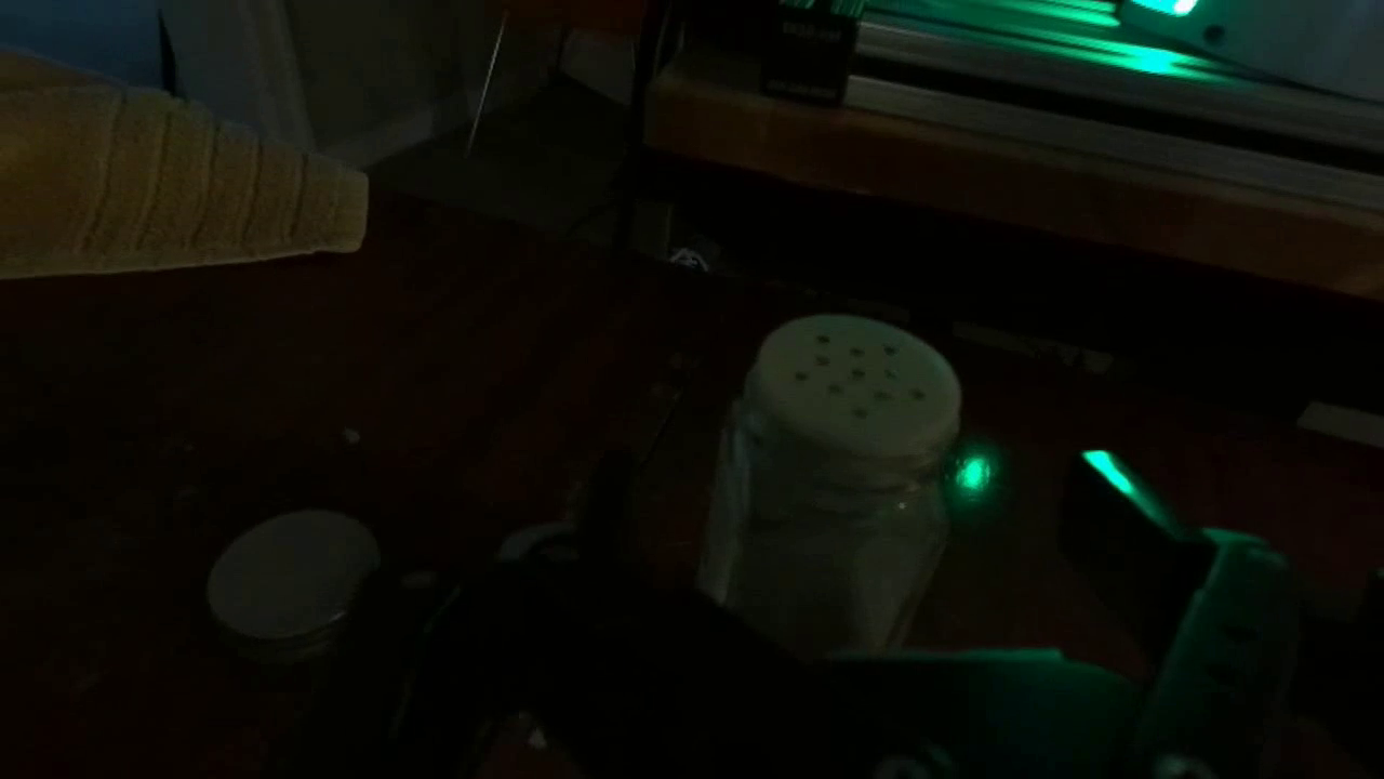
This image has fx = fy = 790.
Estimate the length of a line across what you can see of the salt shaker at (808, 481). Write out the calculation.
Physical span ~ 4.7 cm
Edges: (717, 466), (947, 506)
Span in pixels = sqrt((947 - 717)**2 + (506 - 466)**2) = 233 px
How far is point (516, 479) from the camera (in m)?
0.266
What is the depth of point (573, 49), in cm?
259.1
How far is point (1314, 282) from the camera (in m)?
0.338
